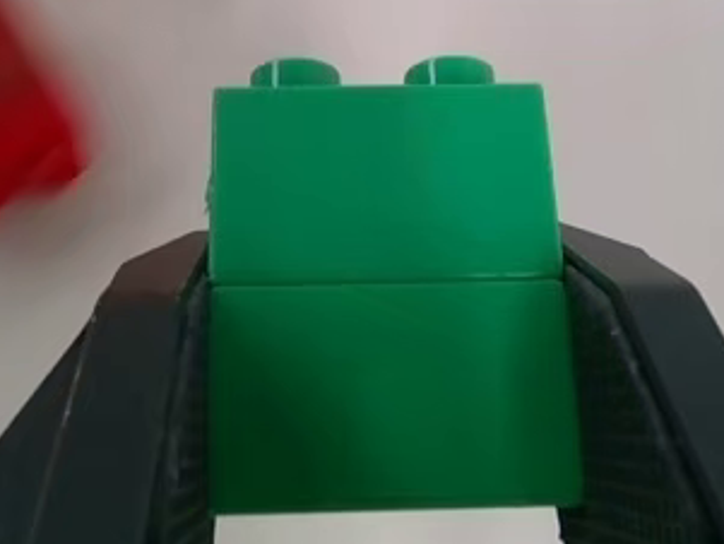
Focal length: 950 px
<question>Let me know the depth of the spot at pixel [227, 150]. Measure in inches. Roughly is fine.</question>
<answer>3 inches</answer>
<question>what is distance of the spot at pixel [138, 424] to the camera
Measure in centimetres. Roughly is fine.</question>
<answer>7 centimetres</answer>
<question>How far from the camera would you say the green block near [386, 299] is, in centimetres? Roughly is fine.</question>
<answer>8 centimetres</answer>
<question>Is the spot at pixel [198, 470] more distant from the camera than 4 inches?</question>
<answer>nope</answer>
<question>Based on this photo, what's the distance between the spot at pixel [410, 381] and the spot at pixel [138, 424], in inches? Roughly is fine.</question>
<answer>1 inch</answer>
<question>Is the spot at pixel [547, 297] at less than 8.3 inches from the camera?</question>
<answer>yep</answer>
